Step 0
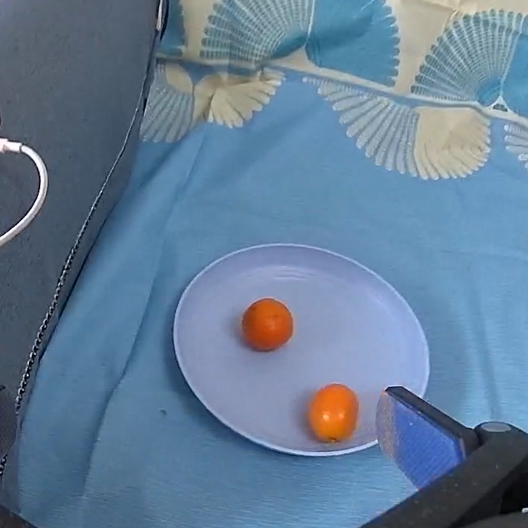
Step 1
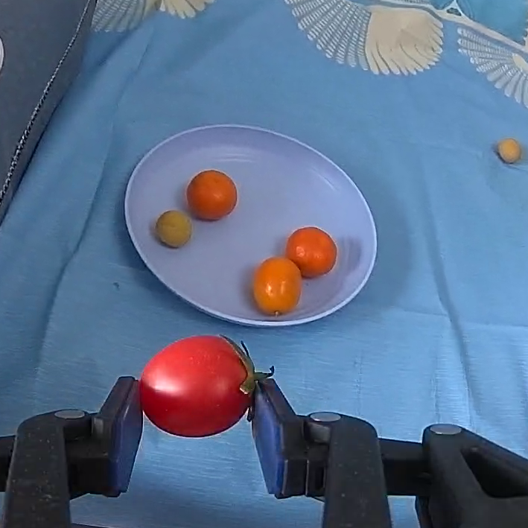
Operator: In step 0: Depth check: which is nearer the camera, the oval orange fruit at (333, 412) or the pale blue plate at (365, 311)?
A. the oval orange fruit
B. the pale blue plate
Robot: A
